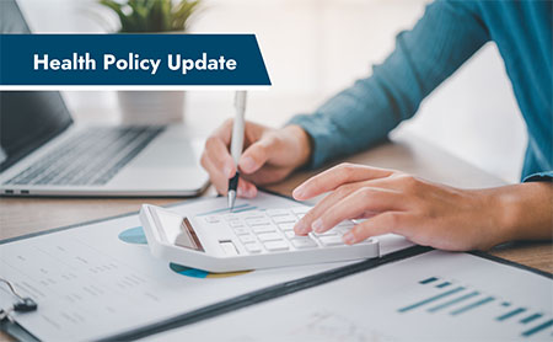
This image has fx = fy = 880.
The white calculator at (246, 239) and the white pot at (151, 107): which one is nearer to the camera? The white calculator
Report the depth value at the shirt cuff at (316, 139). 89.4cm
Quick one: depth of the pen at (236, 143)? 79.0cm
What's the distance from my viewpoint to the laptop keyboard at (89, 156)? 91.5cm
